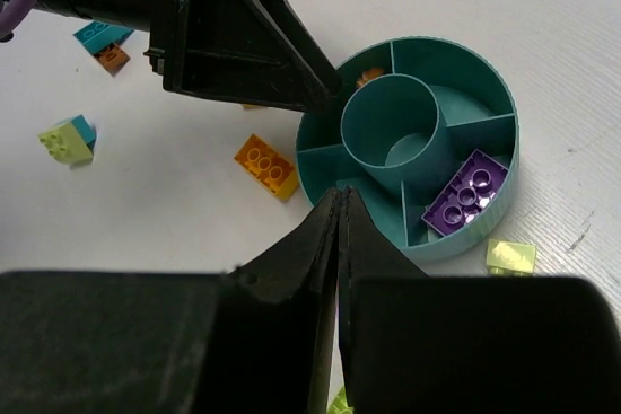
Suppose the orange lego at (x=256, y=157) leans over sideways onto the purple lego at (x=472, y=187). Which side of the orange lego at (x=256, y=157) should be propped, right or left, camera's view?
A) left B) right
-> B
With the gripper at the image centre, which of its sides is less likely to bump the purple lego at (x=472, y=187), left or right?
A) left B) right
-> A
